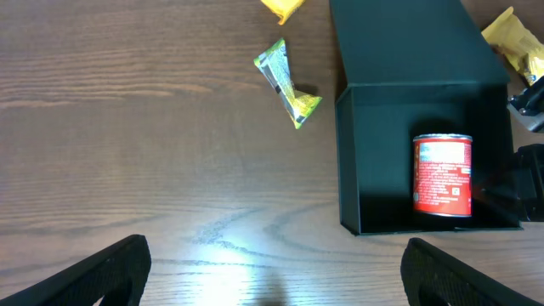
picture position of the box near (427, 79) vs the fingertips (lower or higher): higher
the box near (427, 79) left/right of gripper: right
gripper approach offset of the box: 26.9 centimeters
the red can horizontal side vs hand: right
